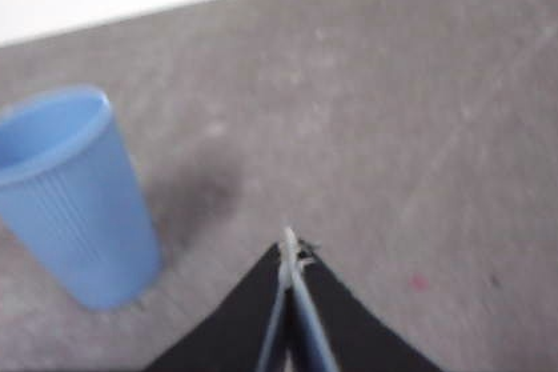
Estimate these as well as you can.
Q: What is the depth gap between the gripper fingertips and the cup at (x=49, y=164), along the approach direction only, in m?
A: I'd say 0.145 metres.
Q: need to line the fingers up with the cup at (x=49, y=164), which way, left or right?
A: Confirmed: left.
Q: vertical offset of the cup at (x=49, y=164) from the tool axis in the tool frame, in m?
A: You'd move 0.040 metres down.
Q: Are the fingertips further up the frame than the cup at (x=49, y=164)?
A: No.
